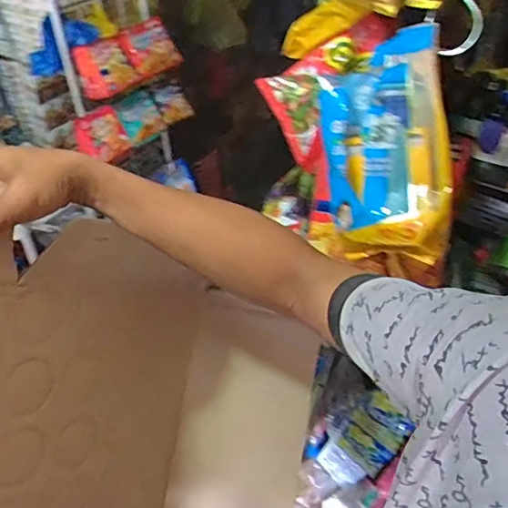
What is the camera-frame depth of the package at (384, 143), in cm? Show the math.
Edge pixels: (404, 27), (427, 263)
Physical size across the line of sight ≈ 25.3 cm
Apparent size = sqrt((427 - 404)^2 + (263 - 27)^2) = 237 px
Focal length ≈ 520 px
Depth = focal length * physical size / apparent size = 520 * 25.3 / 237 = 55.5 cm
